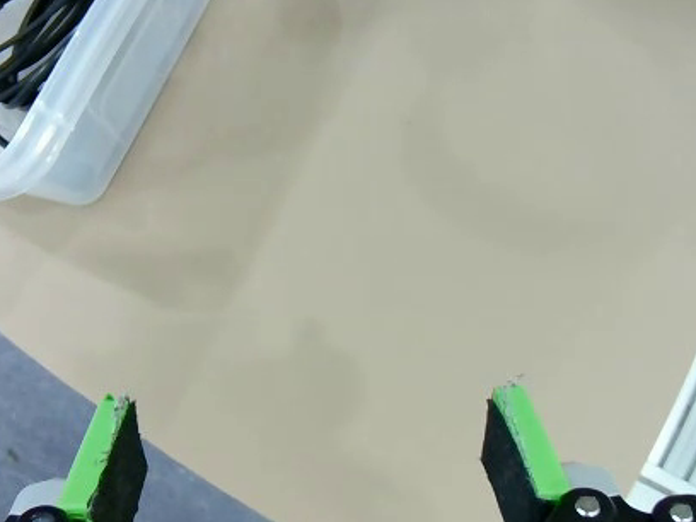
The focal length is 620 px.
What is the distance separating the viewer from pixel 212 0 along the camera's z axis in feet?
1.280

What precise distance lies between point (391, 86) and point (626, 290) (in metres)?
0.186

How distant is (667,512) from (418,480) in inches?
9.82

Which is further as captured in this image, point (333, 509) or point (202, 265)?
point (202, 265)

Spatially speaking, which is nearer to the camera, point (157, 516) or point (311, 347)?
point (311, 347)

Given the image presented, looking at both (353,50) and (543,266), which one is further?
(353,50)

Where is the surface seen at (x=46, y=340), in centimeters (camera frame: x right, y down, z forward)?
(-19.3, 5.2, 36.2)

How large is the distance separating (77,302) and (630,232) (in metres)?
0.340

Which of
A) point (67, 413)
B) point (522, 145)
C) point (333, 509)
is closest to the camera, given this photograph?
point (333, 509)

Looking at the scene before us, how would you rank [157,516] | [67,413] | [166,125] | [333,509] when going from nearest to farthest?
1. [333,509]
2. [166,125]
3. [157,516]
4. [67,413]

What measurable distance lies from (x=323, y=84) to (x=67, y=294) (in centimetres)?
21.0

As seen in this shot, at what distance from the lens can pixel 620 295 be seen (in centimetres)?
33.2

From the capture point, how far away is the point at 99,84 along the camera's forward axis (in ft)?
0.975

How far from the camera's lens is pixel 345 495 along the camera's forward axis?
329 millimetres

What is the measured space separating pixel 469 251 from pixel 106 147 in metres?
0.219

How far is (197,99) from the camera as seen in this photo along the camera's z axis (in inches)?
14.89

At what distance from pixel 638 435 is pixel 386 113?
0.791ft

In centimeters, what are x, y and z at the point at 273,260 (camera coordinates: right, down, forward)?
(-4.3, 0.0, 35.6)

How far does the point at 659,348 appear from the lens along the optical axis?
32.4cm

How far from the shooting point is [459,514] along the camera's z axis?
0.322 m

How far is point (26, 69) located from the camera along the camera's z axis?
1.049ft

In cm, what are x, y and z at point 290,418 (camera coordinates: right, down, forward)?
(-3.2, 8.9, 34.0)

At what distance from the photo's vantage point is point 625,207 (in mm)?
340
